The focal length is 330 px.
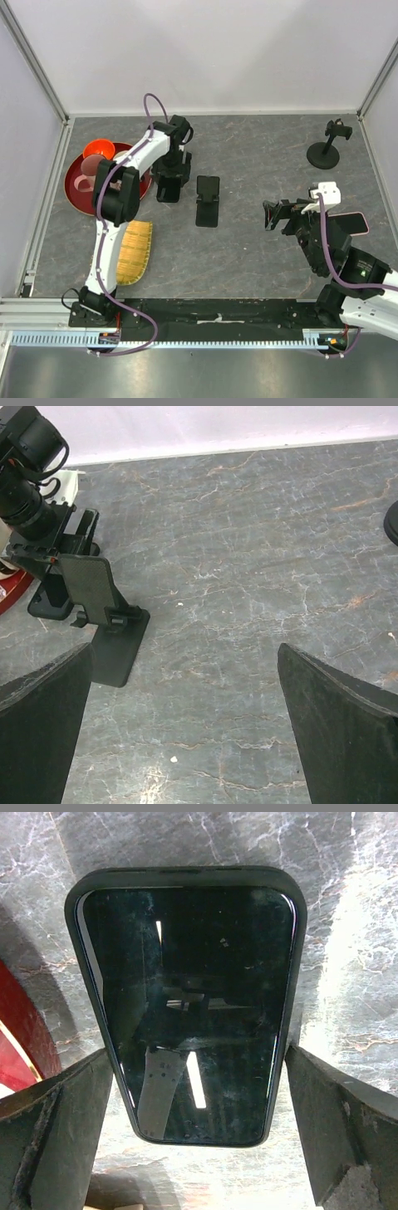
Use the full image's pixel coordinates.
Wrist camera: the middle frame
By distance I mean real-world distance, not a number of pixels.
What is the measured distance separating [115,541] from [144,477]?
170 millimetres

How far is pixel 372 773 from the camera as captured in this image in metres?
0.075

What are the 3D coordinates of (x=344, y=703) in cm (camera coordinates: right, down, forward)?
(3.9, 2.7, 8.8)

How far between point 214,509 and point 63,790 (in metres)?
0.501

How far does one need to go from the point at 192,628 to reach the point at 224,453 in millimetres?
387

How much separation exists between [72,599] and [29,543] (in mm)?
111

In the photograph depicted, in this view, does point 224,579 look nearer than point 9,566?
Yes

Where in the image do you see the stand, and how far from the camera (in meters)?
[103, 609], 0.387 meters

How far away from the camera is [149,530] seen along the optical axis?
55.8 cm

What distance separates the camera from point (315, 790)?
10.8 cm

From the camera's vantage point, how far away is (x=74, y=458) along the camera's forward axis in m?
0.726

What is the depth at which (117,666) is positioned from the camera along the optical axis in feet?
1.386

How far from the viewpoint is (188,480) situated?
0.609 m

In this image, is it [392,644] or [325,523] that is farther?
[325,523]

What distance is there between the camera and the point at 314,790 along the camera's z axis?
0.357 feet

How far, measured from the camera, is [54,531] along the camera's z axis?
42.8 cm

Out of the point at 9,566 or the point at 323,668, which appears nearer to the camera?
the point at 323,668

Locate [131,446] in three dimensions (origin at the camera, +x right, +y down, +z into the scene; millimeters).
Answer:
(-145, -341, 688)
